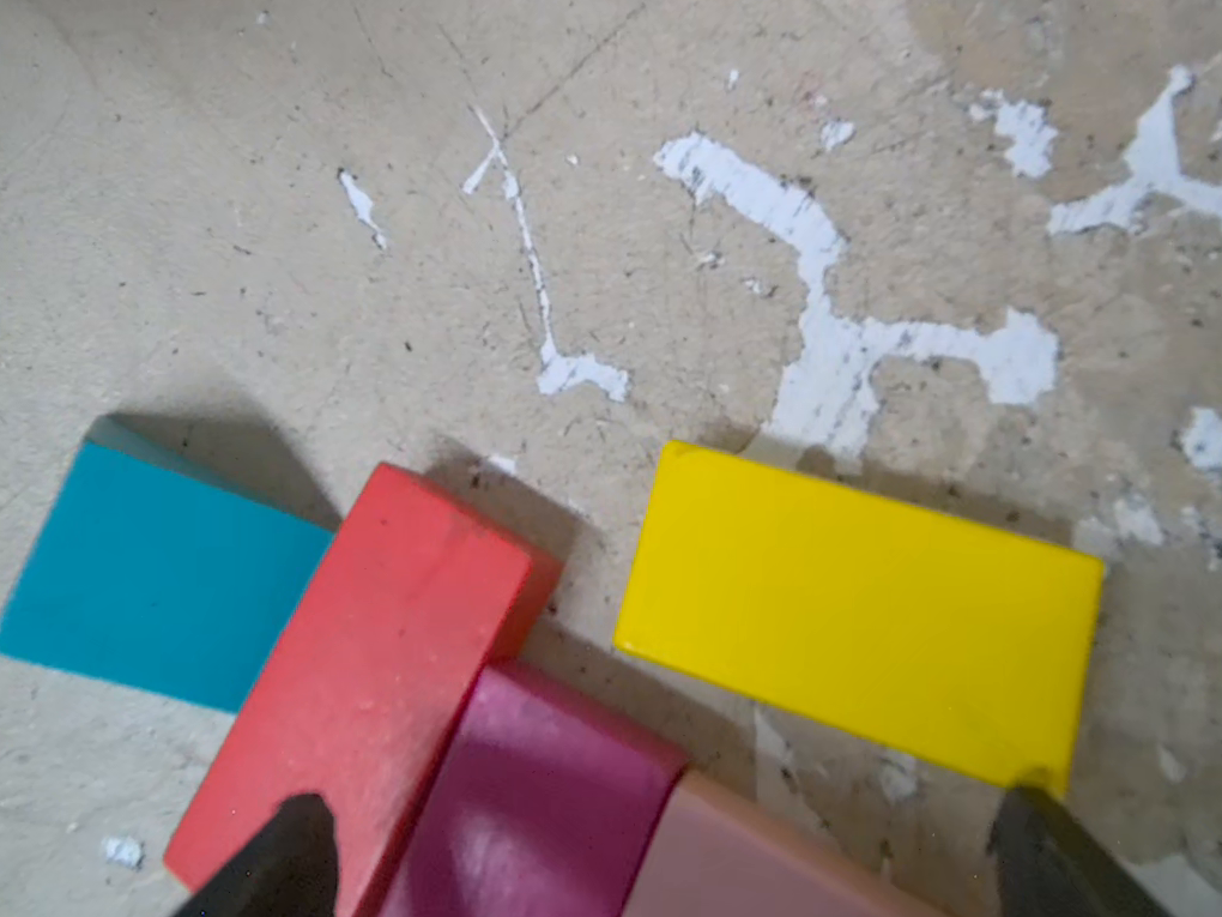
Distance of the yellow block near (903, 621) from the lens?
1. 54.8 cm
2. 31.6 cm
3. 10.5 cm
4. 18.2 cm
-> 3. 10.5 cm
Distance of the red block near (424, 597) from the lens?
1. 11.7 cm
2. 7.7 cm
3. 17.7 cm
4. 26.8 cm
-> 1. 11.7 cm
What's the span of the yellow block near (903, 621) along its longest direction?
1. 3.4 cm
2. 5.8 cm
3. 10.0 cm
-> 2. 5.8 cm
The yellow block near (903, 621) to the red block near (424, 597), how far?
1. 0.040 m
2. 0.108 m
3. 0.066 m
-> 3. 0.066 m
